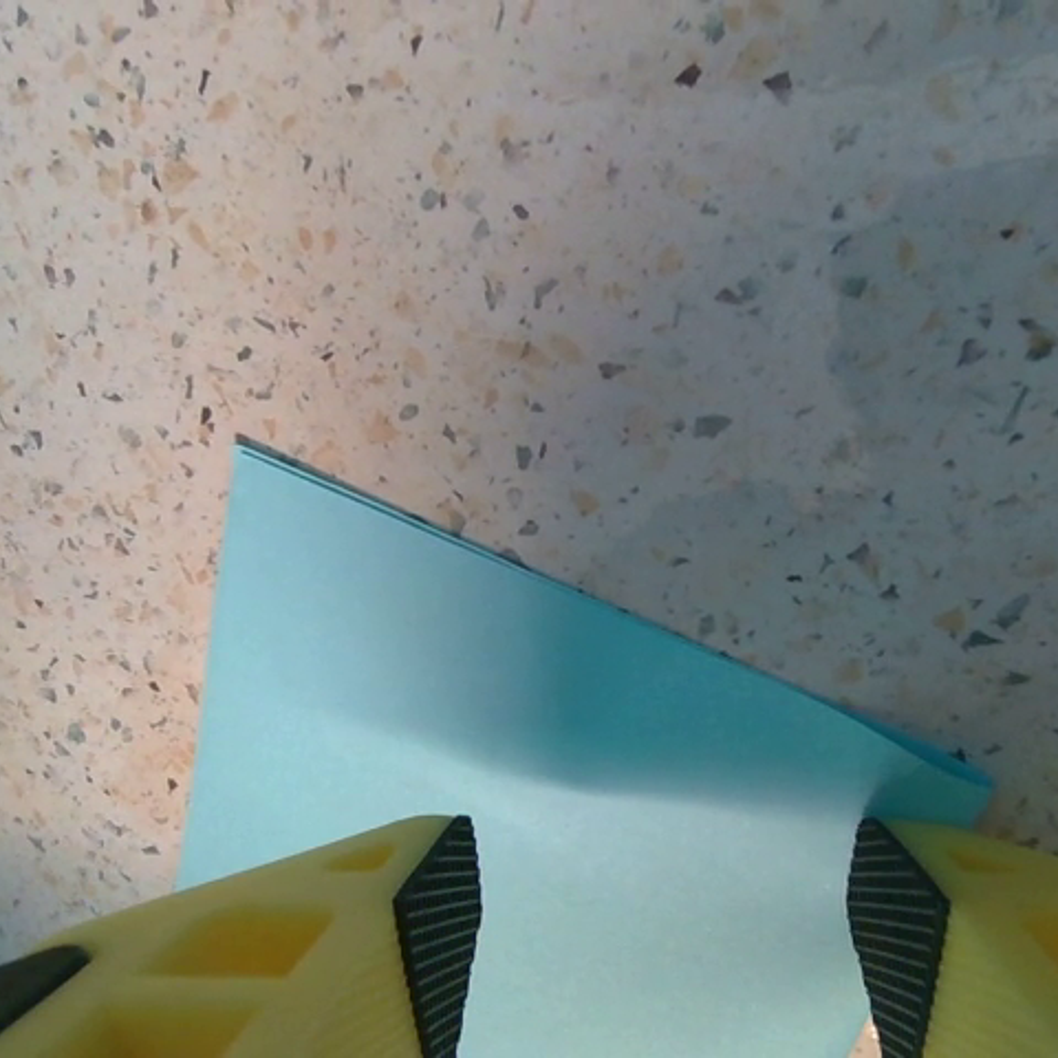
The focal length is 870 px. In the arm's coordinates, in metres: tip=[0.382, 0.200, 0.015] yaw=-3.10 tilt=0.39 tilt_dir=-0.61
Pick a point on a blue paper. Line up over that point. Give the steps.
Blue paper: at (664, 799)
Going straight down, the gripper lands at: (685, 827)
Gap right in the picture ≈ -0.003 m
Gap up in the picture ≈ 0.003 m
Picture right, in the arm's axes = (cos(yaw), sin(yaw)) = (cos(-3.10), sin(-3.10)) = (-0.999, -0.042)
Picture up, in the arm's axes = (-sin(yaw), cos(yaw)) = (0.042, -0.999)
Move = gap right × picture right + gap up × picture up = -0.003 × (-0.999, -0.042) + 0.003 × (0.042, -0.999) = (0.003, -0.003) m
New position = tip + move = (0.382, 0.200) + (0.003, -0.003) = (0.385, 0.197) m
Distance to move = √(0.003² + (-0.003)²) = 0.004 m
Already lined up (within 0.02 m)? 0.004 < 0.02, so yes
